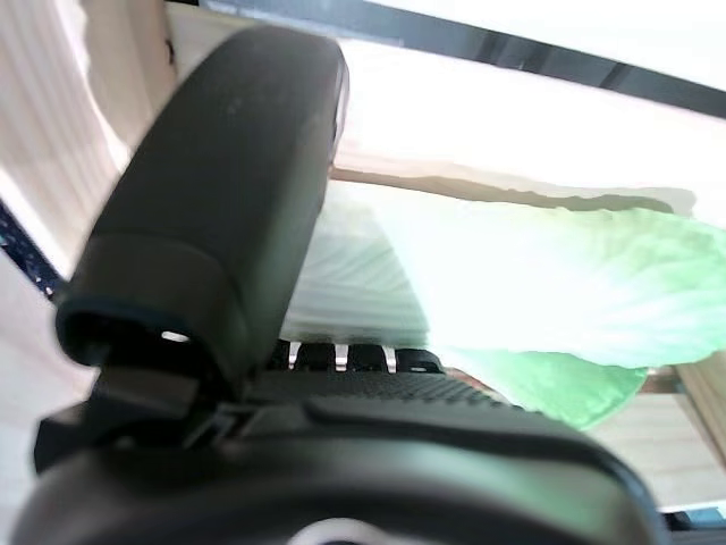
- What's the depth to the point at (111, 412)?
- It's about 1.9 in away.
